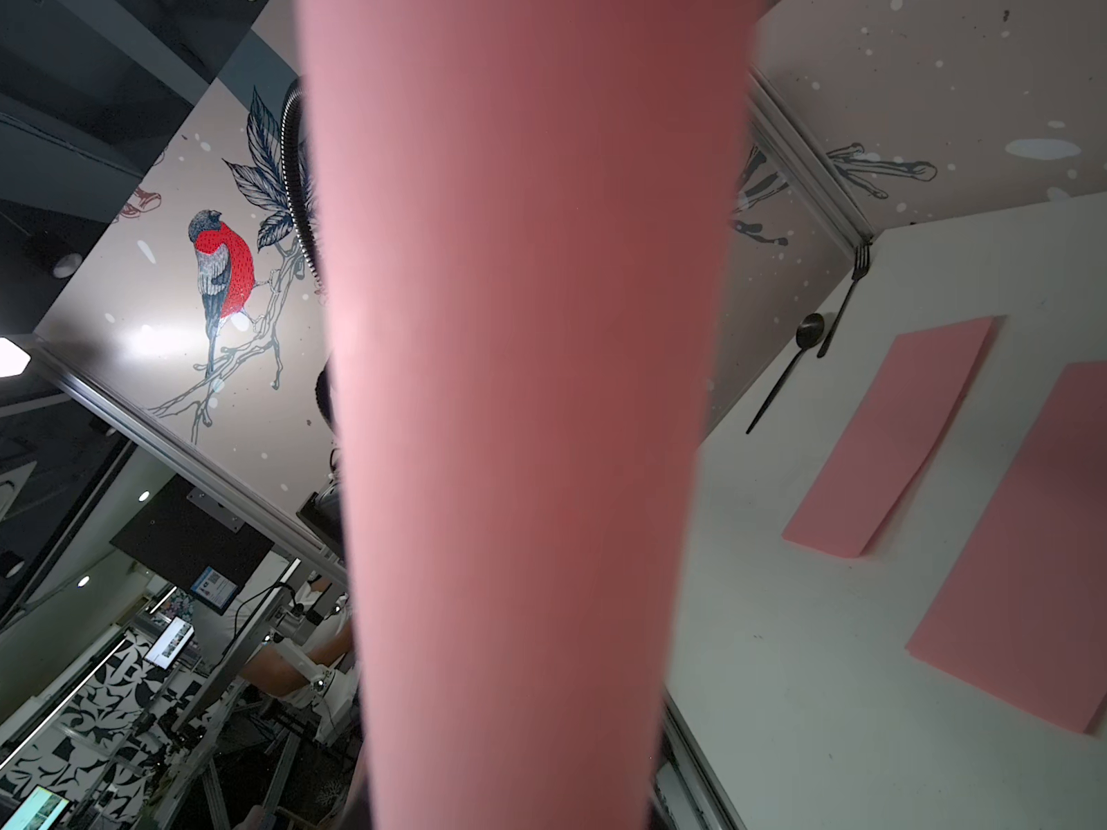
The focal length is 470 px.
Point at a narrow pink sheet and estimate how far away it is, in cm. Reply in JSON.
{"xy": [912, 395], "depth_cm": 53.6}
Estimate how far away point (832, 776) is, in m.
0.38
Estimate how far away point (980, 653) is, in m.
0.36
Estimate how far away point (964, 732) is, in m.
0.34
